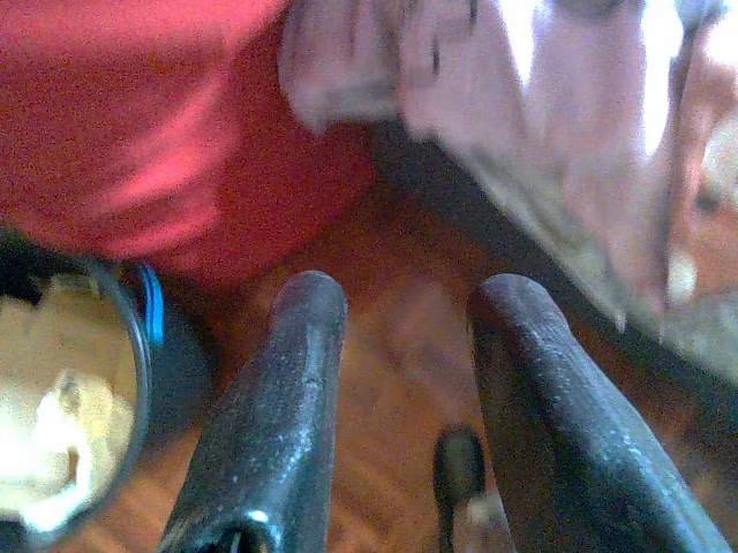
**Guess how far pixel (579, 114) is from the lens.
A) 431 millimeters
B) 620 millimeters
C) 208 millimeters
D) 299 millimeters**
D

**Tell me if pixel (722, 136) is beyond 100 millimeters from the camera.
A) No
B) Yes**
B

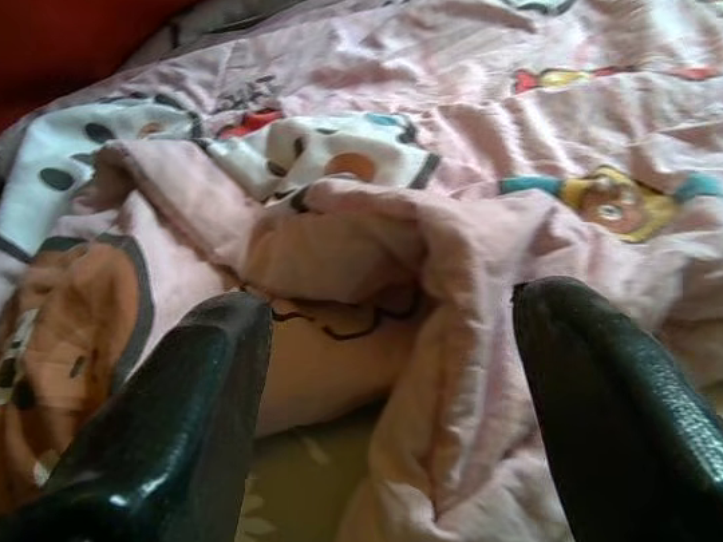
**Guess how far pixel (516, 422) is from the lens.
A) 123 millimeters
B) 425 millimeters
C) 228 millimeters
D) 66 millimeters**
C

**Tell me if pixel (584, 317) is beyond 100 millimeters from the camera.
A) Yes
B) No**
B

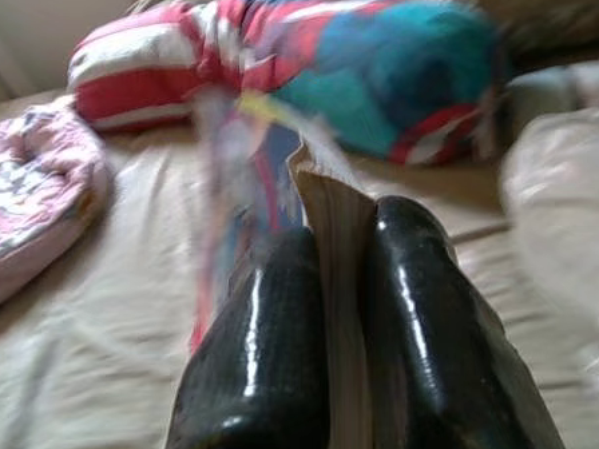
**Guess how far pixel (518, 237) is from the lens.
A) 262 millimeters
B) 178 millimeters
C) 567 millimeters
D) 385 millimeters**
C

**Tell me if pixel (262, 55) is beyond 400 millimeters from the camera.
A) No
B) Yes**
B

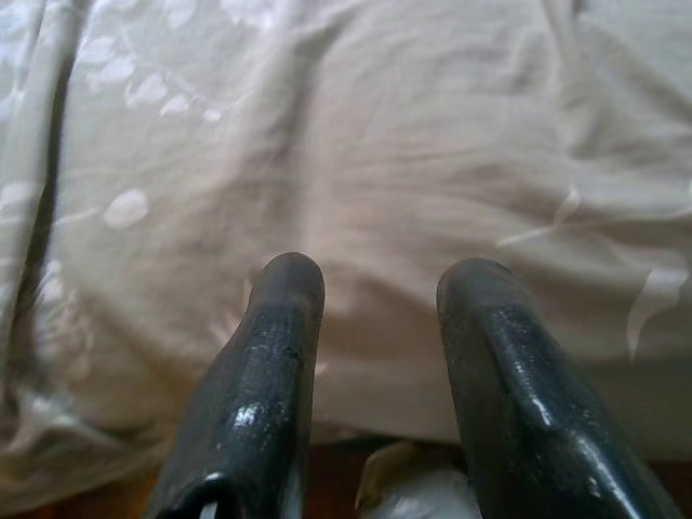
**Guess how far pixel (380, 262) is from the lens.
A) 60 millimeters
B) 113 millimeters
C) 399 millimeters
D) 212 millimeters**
D

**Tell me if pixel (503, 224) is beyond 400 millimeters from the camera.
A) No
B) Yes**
A

